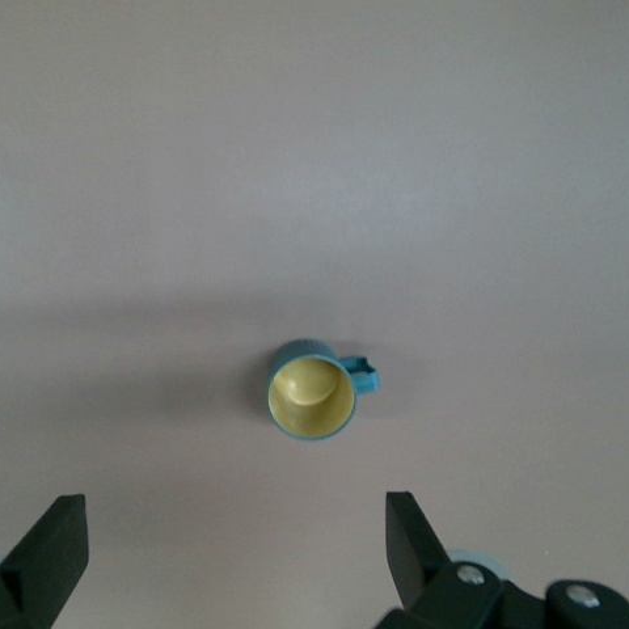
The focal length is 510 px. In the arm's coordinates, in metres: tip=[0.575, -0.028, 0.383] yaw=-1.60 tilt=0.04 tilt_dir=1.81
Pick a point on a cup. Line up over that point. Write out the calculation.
Cup: at (315, 387)
Going straight down, the gripper lands at: (269, 326)
Gap right in the image ≈ 0.048 m
Gap up in the image ≈ -0.066 m
Image right, in the arm's axes = (cos(yaw), sin(yaw)) = (cos(-1.60), sin(-1.60)) = (-0.029, -1.000)
Image up, in the arm's axes = (-sin(yaw), cos(yaw)) = (1.000, -0.029)
Move = gap right × image right + gap up × image up = 0.048 × (-0.029, -1.000) + (-0.066) × (1.000, -0.029) = (-0.067, -0.046) m
Goal = tip + move = (0.575, -0.028) + (-0.067, -0.046) = (0.508, -0.074) m
Distance to move = √((-0.067)² + (-0.046)²) = 0.081 m
Lined up before the move (within 0.02 m)? 0.081 ≥ 0.02, so no
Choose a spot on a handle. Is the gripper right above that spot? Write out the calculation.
Handle: at (367, 380)
Going straight down, the gripper lands at: (269, 326)
Gap right in the image ≈ 0.092 m
Gap up in the image ≈ -0.040 m
Image right, in the arm's axes = (cos(yaw), sin(yaw)) = (cos(-1.60), sin(-1.60)) = (-0.029, -1.000)
Image up, in the arm's axes = (-sin(yaw), cos(yaw)) = (1.000, -0.029)
Move = gap right × image right + gap up × image up = 0.092 × (-0.029, -1.000) + (-0.040) × (1.000, -0.029) = (-0.043, -0.091) m
Goal = tip + move = (0.575, -0.028) + (-0.043, -0.091) = (0.532, -0.119) m
Distance to move = √((-0.043)² + (-0.091)²) = 0.101 m
Lined up (within 0.02 m)? 0.101 ≥ 0.02, so no
